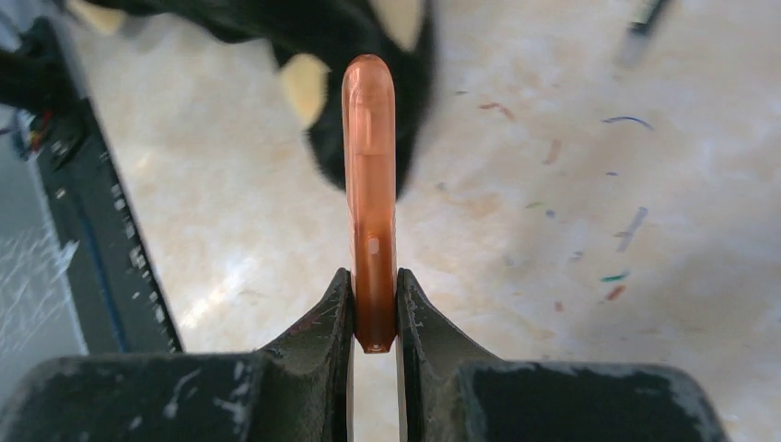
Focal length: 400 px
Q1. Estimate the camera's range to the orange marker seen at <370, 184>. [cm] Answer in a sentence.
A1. The depth of the orange marker seen at <370, 184> is 10.4 cm.

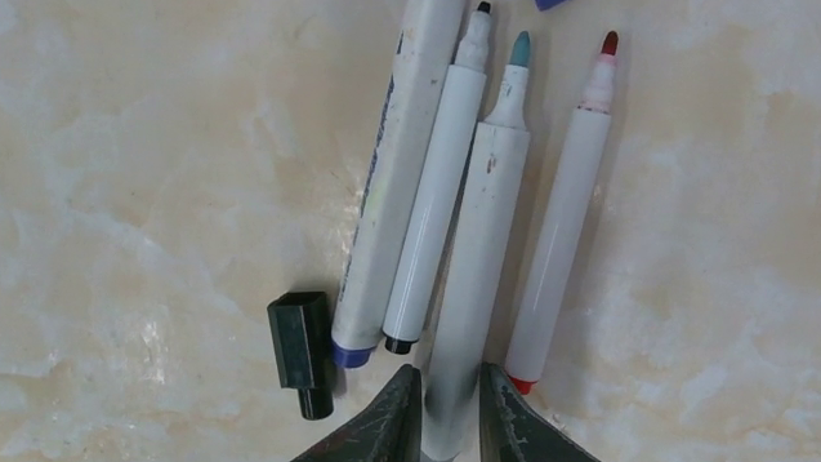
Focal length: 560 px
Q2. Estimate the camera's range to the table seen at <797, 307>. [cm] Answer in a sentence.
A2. The depth of the table seen at <797, 307> is 14.1 cm.

